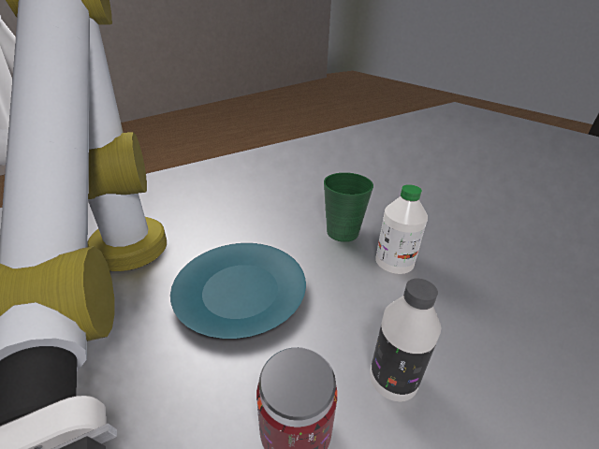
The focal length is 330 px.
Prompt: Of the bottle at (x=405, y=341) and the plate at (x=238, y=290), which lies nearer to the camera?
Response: The bottle

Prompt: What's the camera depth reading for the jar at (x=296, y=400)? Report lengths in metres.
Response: 0.291 m

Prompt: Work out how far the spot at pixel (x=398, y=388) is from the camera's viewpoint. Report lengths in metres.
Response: 0.374 m

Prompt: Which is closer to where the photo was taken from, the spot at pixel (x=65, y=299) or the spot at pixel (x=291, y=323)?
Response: The spot at pixel (x=65, y=299)

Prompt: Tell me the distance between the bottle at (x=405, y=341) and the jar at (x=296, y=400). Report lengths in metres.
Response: 0.122 m

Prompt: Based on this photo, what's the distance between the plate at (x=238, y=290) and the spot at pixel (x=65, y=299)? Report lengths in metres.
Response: 0.253 m

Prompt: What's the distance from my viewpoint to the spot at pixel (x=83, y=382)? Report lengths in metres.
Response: 0.399 m

